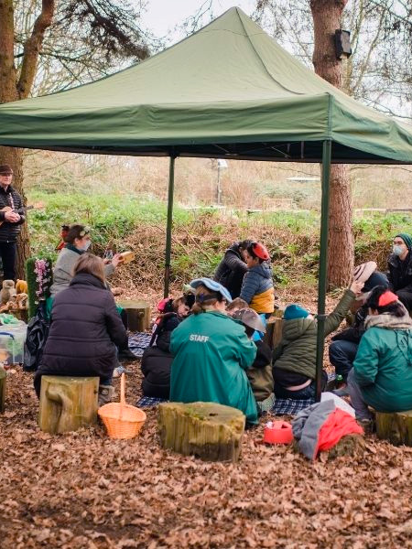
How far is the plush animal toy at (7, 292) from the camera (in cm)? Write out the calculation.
Opposite edges: (6, 279), (5, 304)
Real size ~ 29.0 cm
Apparent size = sqrt((6 - 5)**2 + (304 - 279)**2) = 25 px
Focal length ~ 680 px
Depth = focal length * real size / apparent size = 680 * 29.0 / 25 = 788.8 cm
